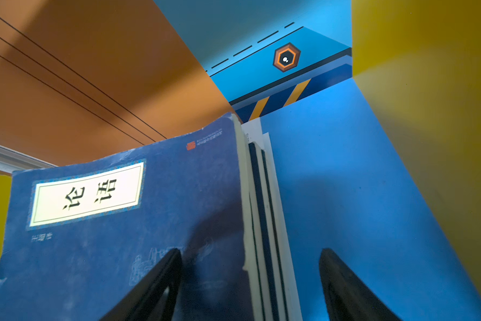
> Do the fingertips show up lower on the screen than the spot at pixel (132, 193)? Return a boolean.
True
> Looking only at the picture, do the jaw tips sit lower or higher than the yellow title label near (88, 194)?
Lower
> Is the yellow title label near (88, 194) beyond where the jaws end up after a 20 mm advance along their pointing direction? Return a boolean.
True
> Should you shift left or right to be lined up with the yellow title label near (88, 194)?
left
